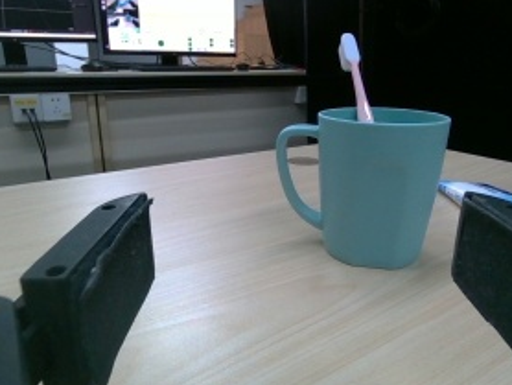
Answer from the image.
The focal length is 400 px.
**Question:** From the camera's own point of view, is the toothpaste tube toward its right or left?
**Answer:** right

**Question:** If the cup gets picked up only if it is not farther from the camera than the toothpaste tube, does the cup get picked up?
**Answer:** yes

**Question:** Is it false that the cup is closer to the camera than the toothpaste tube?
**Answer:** no

